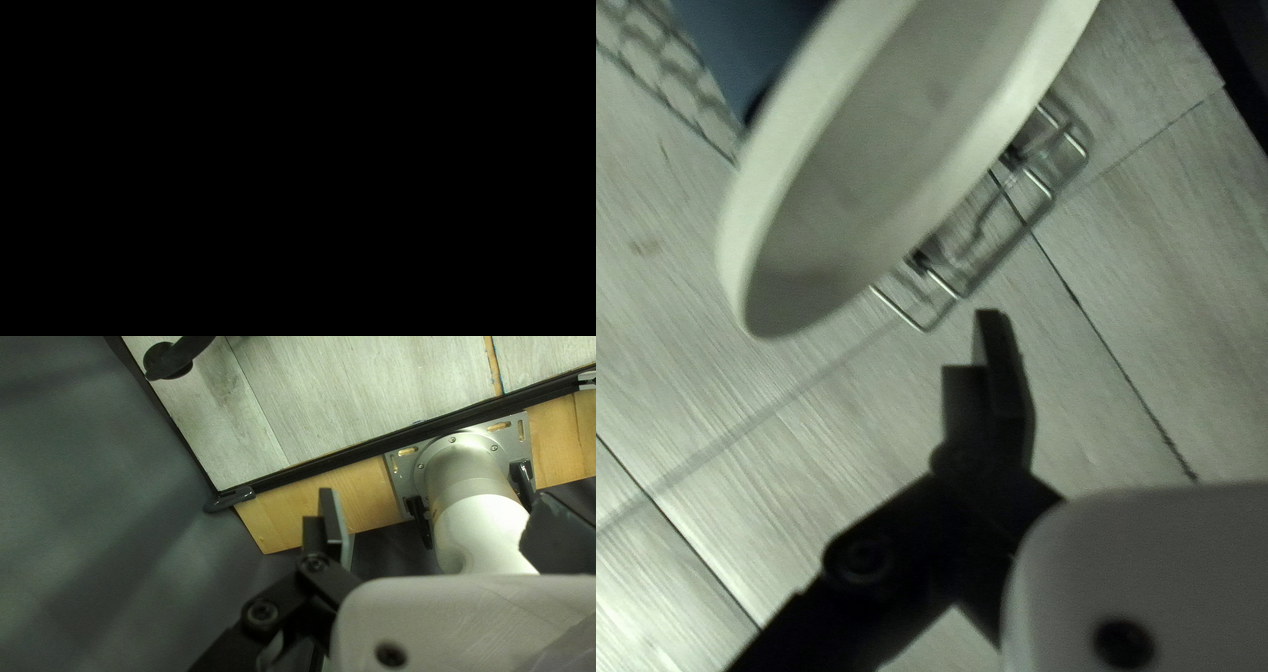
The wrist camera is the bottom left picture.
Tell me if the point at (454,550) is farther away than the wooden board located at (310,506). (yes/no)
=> No.
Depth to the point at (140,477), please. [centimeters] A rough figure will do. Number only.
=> 52
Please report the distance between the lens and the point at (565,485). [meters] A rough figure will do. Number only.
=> 0.48
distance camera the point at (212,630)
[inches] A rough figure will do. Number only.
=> 21
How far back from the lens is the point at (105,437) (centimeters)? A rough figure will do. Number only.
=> 49
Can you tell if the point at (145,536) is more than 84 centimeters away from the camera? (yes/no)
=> No.
